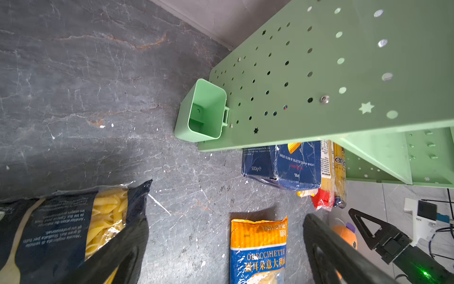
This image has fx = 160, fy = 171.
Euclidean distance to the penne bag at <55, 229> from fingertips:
0.199 meters.
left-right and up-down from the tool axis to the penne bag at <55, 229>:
Left 0.179 meters, then down 0.071 meters.
